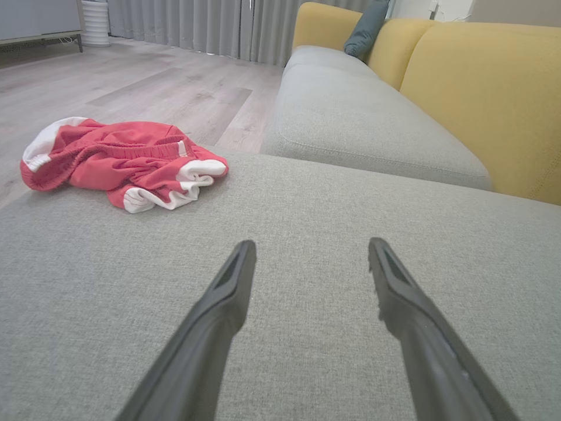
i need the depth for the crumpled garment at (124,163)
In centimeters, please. 30.1 centimeters
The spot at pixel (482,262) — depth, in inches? 10.6 inches
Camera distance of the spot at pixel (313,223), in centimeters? 29.7 centimeters
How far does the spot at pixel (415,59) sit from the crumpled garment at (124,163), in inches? 58.4 inches
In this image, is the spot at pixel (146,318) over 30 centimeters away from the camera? no
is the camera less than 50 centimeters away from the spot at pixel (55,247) yes
